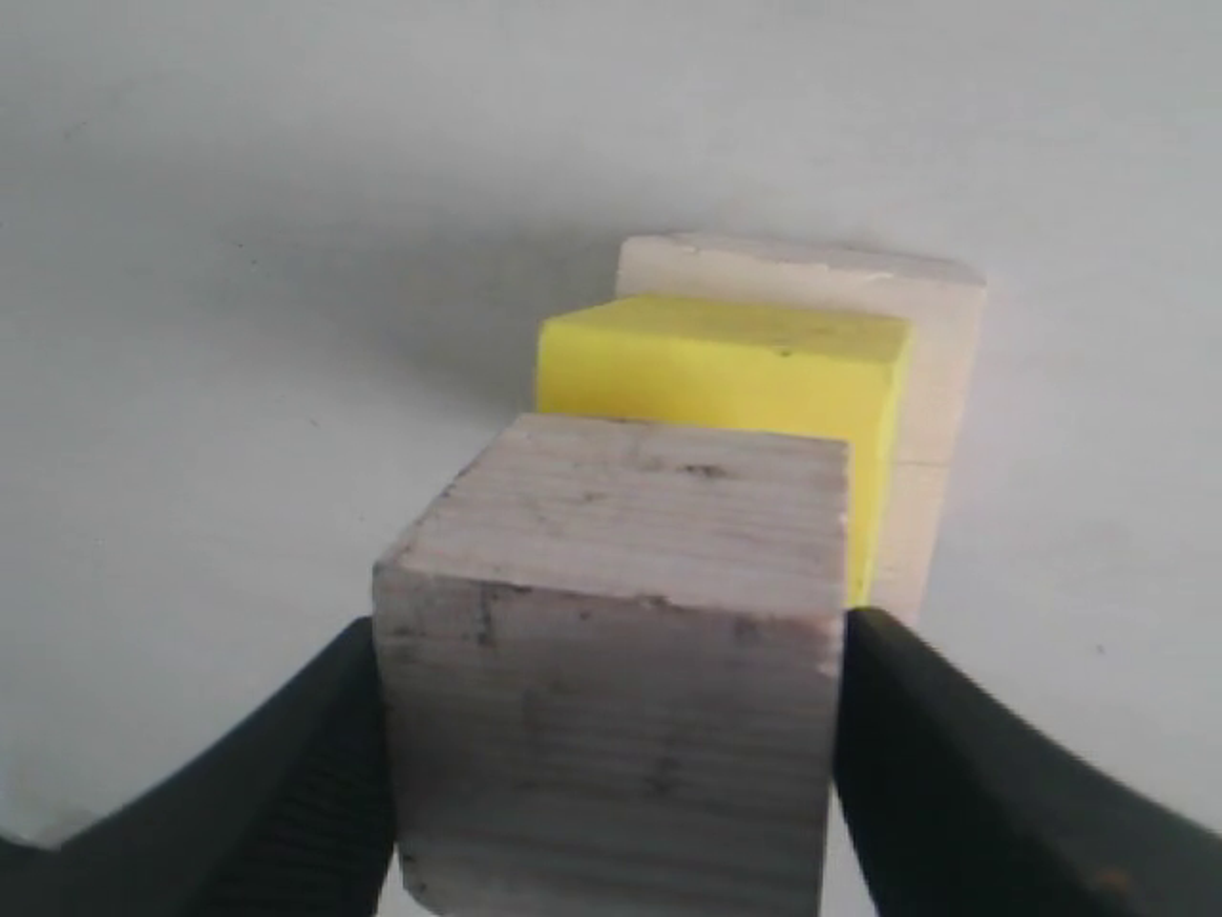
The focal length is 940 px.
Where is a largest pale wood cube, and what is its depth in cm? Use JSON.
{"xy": [608, 619], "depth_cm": 8.9}
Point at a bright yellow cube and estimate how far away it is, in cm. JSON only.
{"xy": [642, 358], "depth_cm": 15.9}
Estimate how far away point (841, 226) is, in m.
0.277
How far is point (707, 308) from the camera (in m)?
0.197
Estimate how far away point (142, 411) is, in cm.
39.0
